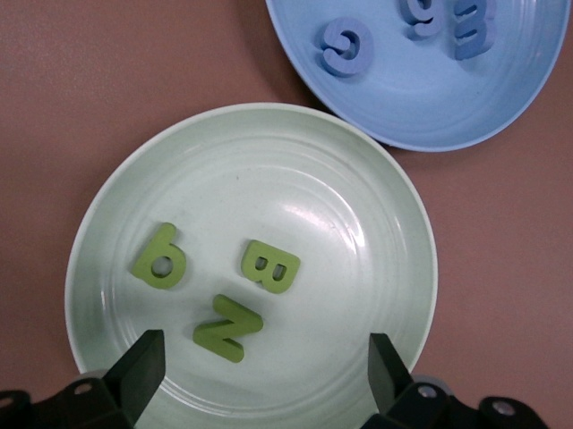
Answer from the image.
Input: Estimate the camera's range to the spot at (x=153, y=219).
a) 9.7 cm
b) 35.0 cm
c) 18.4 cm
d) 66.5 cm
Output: c
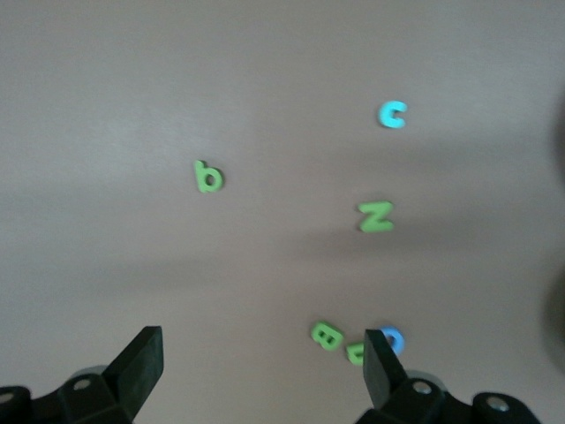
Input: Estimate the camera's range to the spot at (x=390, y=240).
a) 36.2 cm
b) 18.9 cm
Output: a
